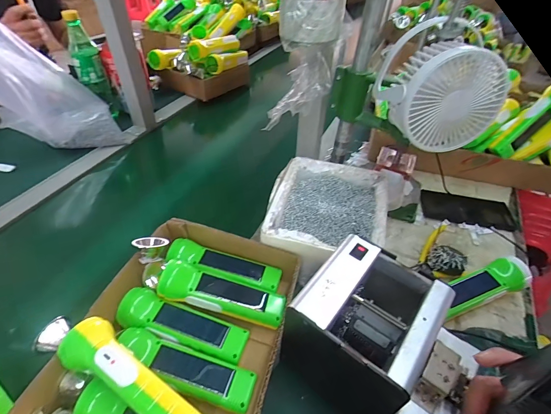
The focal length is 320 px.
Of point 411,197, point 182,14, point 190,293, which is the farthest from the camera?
point 182,14

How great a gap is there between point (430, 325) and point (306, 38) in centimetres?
36.5

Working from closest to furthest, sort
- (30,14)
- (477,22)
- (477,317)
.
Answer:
1. (477,317)
2. (30,14)
3. (477,22)

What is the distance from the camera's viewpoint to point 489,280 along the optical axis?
1.482 feet

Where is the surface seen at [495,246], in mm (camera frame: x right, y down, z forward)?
(366, 65, 524)

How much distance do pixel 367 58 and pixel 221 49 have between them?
556mm

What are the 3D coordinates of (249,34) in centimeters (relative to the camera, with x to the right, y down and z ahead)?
(-9.9, -64.6, 117.8)

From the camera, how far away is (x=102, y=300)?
0.380 m

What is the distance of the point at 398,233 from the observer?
0.560m

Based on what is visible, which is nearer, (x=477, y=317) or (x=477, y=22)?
(x=477, y=317)

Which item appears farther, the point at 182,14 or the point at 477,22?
the point at 182,14

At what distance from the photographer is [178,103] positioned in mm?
888

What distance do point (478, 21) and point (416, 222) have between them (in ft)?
2.771

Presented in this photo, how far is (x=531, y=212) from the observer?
1007 millimetres

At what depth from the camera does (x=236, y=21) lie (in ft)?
3.557

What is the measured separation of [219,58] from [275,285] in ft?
2.285

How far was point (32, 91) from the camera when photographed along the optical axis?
0.665 meters

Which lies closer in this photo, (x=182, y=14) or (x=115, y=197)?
(x=115, y=197)

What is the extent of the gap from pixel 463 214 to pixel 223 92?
0.703m

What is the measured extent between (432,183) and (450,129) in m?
0.267

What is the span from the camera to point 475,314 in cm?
44.9

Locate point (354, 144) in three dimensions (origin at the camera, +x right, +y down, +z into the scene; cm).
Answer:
(18.3, -14.7, 73.5)

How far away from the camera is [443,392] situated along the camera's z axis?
290mm
